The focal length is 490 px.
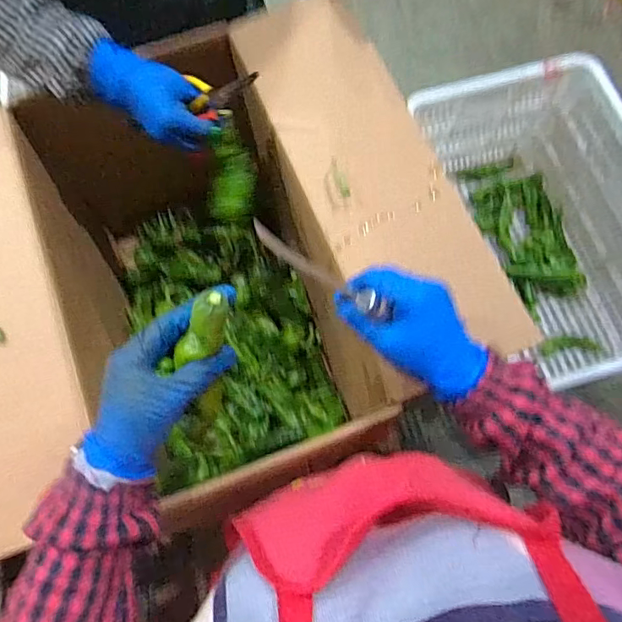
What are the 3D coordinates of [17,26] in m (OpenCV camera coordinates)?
(-0.305, -0.294, 0.481)

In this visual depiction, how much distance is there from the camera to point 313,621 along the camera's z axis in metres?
0.259

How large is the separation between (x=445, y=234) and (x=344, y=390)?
362 millimetres

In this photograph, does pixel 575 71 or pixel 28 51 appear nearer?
pixel 28 51

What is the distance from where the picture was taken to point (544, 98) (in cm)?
108.7

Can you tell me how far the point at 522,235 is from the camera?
3.914 ft

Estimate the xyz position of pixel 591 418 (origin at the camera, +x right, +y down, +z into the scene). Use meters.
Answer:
(0.215, 0.083, 0.393)

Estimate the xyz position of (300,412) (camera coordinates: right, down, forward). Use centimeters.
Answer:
(-1.9, 15.5, 74.6)

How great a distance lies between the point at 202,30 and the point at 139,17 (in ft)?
0.243

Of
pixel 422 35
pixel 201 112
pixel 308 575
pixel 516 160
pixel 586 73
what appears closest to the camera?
pixel 308 575

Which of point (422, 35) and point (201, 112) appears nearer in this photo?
point (201, 112)

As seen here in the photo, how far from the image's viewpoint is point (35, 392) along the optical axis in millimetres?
461

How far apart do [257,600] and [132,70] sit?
51.5 cm

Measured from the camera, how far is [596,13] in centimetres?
179.8

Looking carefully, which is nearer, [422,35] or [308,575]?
[308,575]

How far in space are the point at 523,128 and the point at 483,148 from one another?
0.102 meters

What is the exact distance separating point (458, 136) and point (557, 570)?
101.7cm

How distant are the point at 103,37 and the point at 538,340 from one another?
3.421 ft

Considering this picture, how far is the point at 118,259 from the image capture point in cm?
86.1

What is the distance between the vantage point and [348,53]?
57.0cm

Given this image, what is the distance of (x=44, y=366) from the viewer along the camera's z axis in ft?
1.533

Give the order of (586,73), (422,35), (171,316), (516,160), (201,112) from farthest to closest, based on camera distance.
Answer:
(422,35) > (516,160) > (586,73) > (201,112) > (171,316)

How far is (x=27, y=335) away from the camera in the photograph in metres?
0.473
